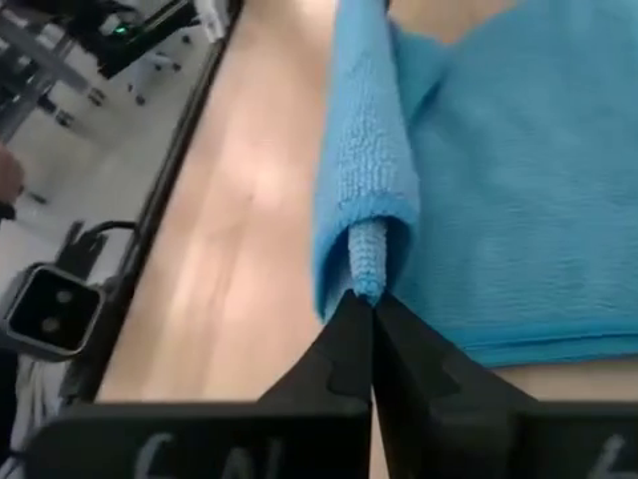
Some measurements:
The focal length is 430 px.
Prompt: From this vantage point, how far off is point (254, 105) (cm)? Reply in plain English.
Response: The image puts point (254, 105) at a depth of 32.9 centimetres.

Prompt: What distance is point (606, 346) from the camera at (cm)? Reply in plain English.
Response: Point (606, 346) sits 11.4 centimetres from the camera.

Prompt: Less than 20 centimetres from the camera: is that where point (461, 290) is?
Response: yes

Prompt: So how far away from us is point (212, 385) in this picture (cm)? Reply in plain English.
Response: The range from the camera to point (212, 385) is 20.4 centimetres.

